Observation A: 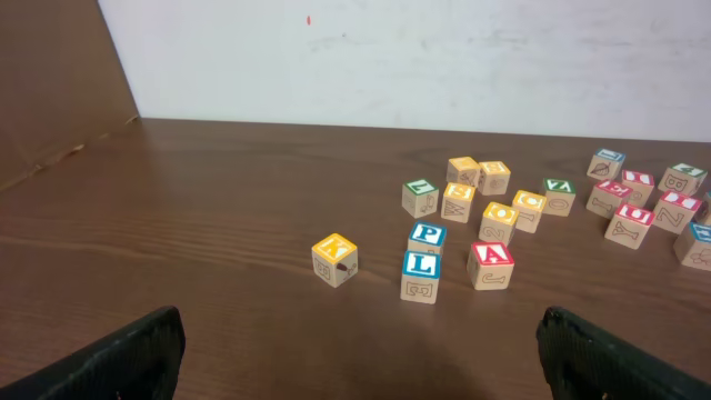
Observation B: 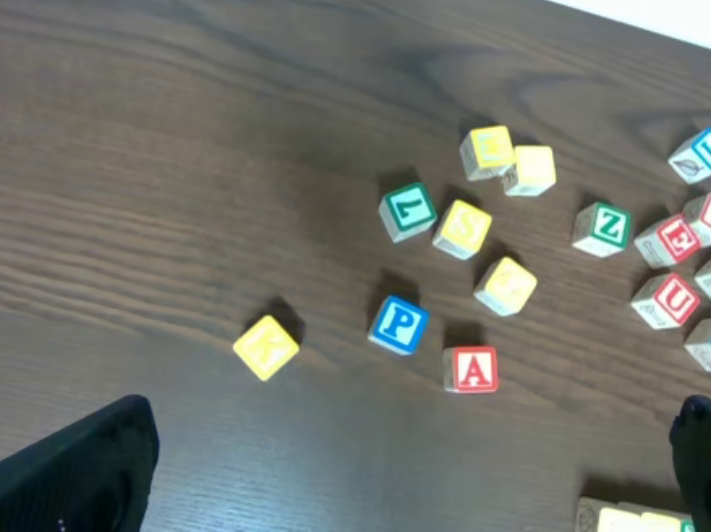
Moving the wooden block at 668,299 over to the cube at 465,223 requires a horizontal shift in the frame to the left.
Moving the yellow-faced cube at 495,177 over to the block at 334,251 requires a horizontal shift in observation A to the left.
